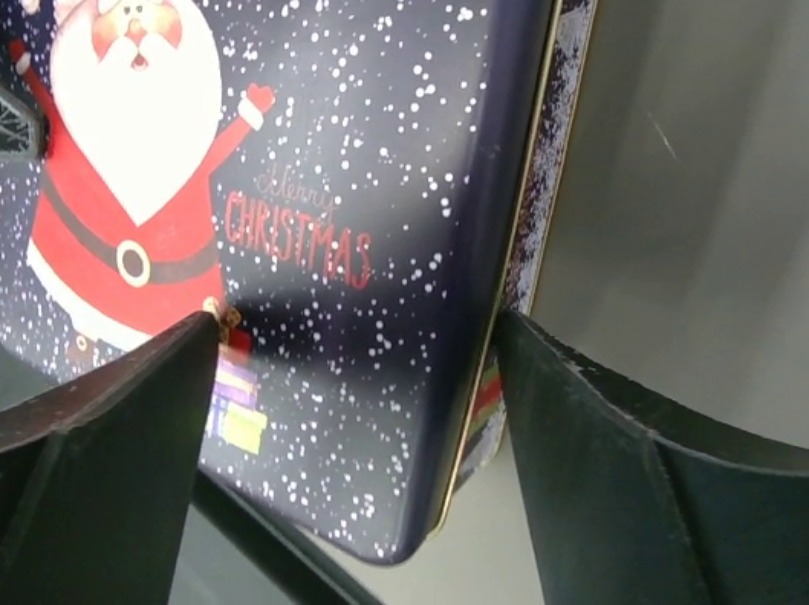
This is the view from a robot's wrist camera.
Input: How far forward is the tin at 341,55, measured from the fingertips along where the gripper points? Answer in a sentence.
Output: The fingertips would come level with the tin at 341,55 after a forward move of 0.8 inches.
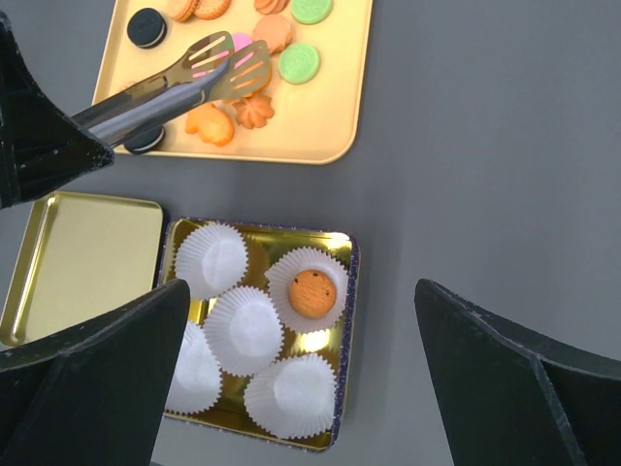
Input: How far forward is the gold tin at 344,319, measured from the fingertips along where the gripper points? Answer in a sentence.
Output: The fingertips would come level with the gold tin at 344,319 after a forward move of 2.4 inches.
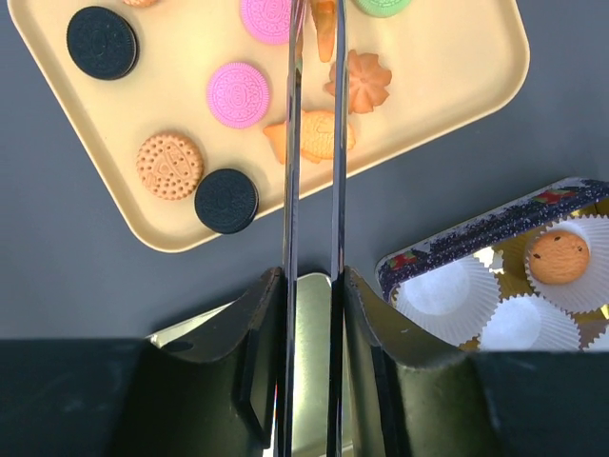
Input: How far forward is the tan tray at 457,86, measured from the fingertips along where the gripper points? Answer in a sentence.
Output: The fingertips would come level with the tan tray at 457,86 after a forward move of 6.4 inches.
